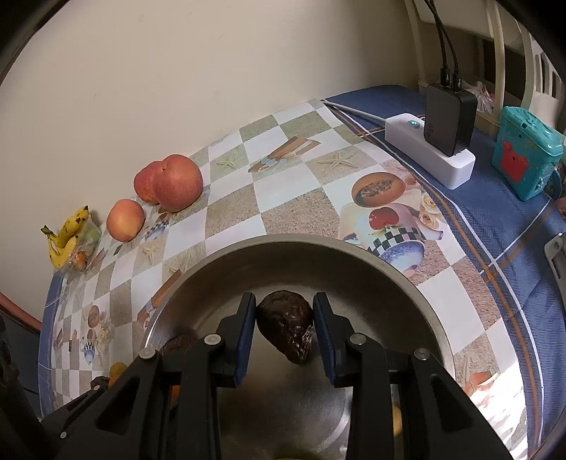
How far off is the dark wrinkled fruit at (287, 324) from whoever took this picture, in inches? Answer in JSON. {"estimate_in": 4.5}
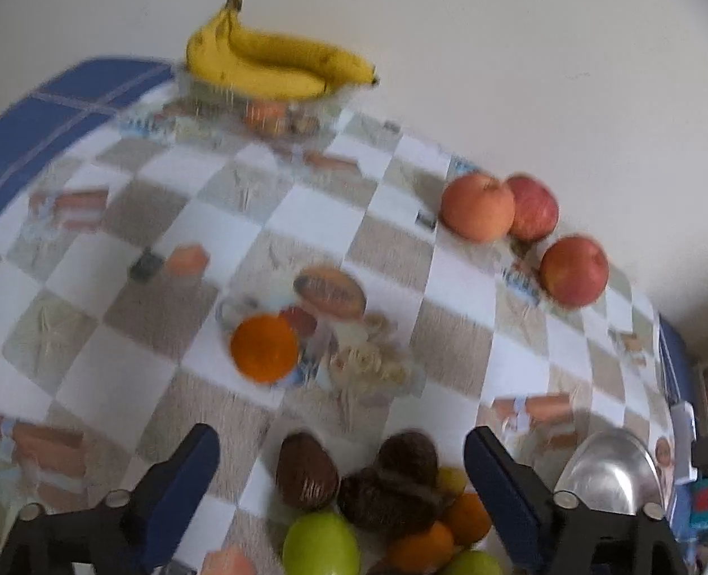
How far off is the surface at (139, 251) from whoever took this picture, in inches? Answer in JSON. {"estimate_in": 8.5}
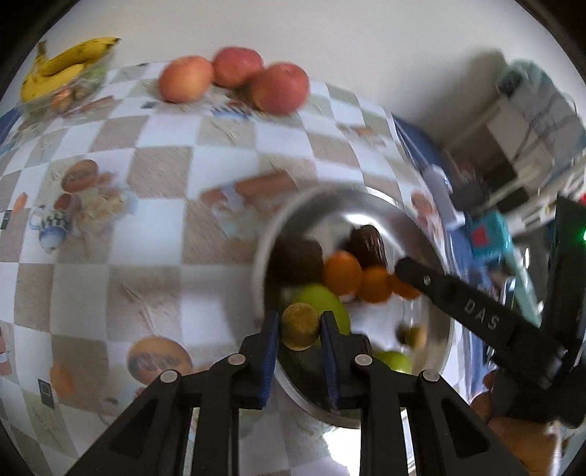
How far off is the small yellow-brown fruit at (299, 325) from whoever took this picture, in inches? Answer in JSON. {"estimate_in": 4.4}
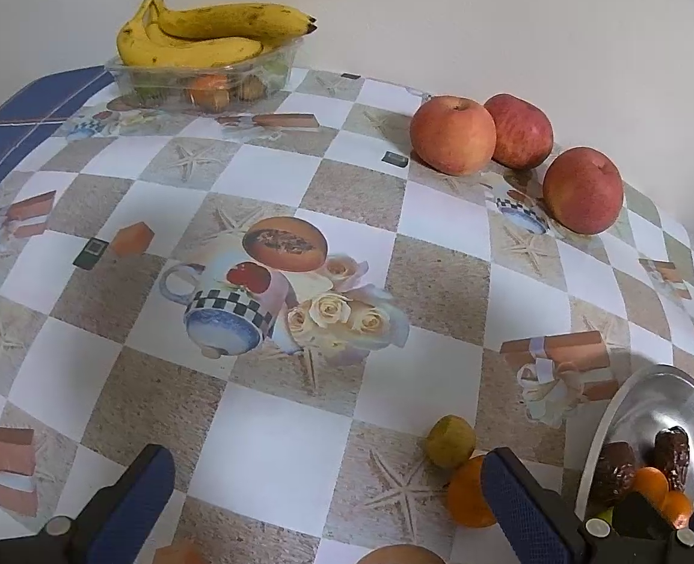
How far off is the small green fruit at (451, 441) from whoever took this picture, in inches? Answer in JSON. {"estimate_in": 6.1}
